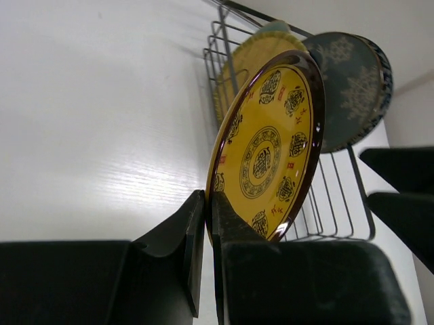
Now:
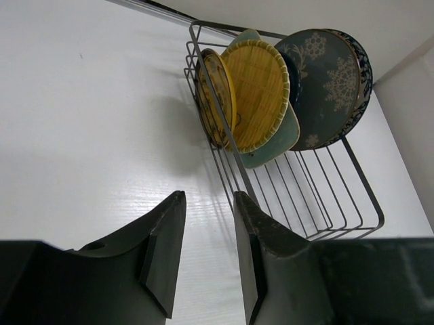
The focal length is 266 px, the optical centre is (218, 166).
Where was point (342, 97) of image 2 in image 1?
[359, 106]
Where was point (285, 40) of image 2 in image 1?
[311, 39]
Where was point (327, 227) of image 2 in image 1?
[318, 232]
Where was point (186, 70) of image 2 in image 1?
[205, 50]
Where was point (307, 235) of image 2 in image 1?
[298, 237]
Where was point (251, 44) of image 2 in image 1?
[279, 36]
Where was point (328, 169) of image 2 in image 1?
[326, 175]
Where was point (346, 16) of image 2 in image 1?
[371, 25]
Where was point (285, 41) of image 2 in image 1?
[310, 40]
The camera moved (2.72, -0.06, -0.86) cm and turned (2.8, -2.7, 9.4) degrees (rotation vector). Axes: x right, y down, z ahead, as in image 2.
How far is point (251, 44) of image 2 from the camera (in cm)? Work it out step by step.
Match in image 1: (279, 36)
Lens distortion: small
Without the rotation = (279, 36) rotated by (-2.8, 2.7, -9.4) degrees = (270, 41)
Parallax in x = 270 - 251 = 19 px
Pixels from centre = 270 - 218 = 52 px
Depth = (focal length · move right - pixels from centre · move ahead) / parallax = (266 · 2.72 - 52 · (-0.86)) / 19 = (723.52 - (-44.72)) / 19 = 768.24 / 19 = 40.4 cm
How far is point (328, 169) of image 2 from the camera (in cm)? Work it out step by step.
Match in image 1: (326, 175)
Lens distortion: small
Without the rotation = (326, 175) rotated by (-2.8, 2.7, -9.4) degrees = (342, 169)
Parallax in x = 342 - 328 = 14 px
Pixels from centre = 342 - 218 = 124 px
Depth = (focal length · move right - pixels from centre · move ahead) / parallax = (266 · 2.72 - 124 · (-0.86)) / 14 = (723.52 - (-106.64)) / 14 = 830.16 / 14 = 59.3 cm
